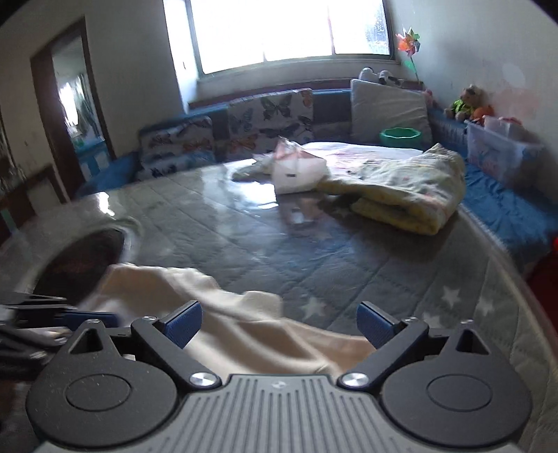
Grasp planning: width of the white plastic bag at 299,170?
7.4 cm

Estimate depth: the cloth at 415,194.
26.4 cm

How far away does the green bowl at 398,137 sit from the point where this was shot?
131.8 cm

